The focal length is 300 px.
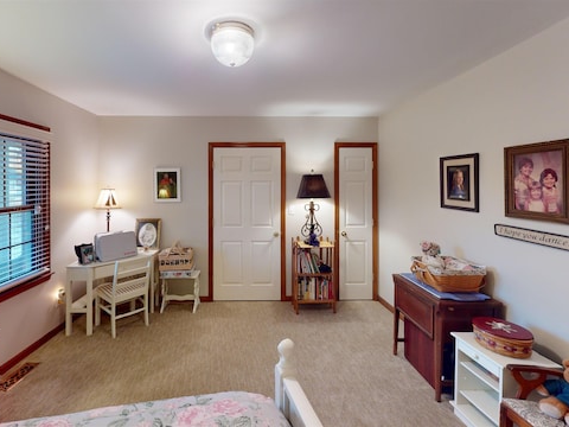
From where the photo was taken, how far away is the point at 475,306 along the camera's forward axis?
2232 millimetres

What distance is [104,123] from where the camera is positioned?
3.49 meters

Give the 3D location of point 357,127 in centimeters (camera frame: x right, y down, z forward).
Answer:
(91, -112, 400)

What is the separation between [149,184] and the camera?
3.63m

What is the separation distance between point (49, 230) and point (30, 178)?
0.53 m

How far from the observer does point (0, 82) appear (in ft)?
6.73

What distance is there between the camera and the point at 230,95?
114 inches

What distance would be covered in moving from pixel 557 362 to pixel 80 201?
422cm

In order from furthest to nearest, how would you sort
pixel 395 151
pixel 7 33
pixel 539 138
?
pixel 395 151 → pixel 539 138 → pixel 7 33

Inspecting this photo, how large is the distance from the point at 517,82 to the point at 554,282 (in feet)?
4.21

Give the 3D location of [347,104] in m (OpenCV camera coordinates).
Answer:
(0.68, -1.22, 3.44)

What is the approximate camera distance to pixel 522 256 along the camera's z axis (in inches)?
84.5

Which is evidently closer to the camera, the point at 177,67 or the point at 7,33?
the point at 7,33

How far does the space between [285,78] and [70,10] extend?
157cm

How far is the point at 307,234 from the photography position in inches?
155

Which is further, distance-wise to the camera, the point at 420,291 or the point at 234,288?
the point at 234,288

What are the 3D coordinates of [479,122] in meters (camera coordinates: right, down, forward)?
(1.45, -0.69, 2.46)

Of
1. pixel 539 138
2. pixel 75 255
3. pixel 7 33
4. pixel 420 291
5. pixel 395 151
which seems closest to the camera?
pixel 7 33

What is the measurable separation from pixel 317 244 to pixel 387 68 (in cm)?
196

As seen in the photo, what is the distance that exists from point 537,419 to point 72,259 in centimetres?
384

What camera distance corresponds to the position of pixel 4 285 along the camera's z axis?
6.82 feet

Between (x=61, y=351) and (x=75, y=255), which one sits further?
(x=75, y=255)

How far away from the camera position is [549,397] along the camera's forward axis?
1602 mm
